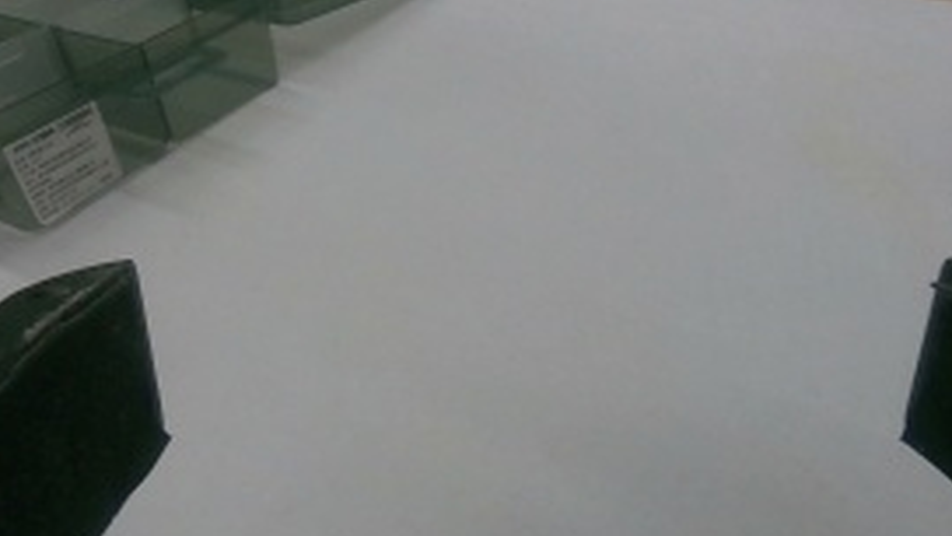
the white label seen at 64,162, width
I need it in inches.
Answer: Just about 1.3 in.
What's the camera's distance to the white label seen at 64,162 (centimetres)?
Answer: Looks like 24.7 cm.
